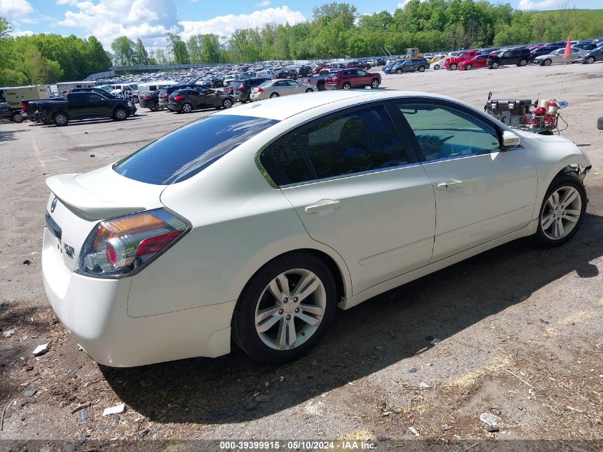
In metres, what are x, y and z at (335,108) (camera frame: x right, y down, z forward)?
(0.24, -0.83, 3.36)

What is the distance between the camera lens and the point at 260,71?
66.5 meters

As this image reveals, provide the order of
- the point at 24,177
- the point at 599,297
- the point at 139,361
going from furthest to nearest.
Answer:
1. the point at 24,177
2. the point at 599,297
3. the point at 139,361

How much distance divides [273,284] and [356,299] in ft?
2.37

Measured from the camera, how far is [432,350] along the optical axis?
3215 millimetres

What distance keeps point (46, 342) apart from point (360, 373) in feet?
7.82

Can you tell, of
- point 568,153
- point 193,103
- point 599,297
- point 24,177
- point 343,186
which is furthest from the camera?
point 193,103

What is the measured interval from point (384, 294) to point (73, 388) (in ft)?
8.07

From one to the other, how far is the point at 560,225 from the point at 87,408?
14.4 ft

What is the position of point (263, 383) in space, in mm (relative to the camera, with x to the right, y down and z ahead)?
(-237, 988, 2982)

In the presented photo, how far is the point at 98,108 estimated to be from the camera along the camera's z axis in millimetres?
26094

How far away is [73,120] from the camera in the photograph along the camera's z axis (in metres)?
26.5

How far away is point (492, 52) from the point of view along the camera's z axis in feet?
172

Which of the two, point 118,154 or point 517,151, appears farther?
point 118,154

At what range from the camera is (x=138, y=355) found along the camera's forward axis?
8.68ft

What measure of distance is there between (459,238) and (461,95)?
70.1 ft

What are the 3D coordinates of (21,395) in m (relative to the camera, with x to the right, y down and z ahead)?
(-1.78, 1.07, 3.02)

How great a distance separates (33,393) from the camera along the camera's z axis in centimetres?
303

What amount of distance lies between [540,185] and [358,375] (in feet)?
8.43

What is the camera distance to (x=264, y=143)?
303 cm

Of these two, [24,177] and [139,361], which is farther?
[24,177]

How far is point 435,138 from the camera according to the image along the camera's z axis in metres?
3.84

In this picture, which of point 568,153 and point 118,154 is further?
point 118,154
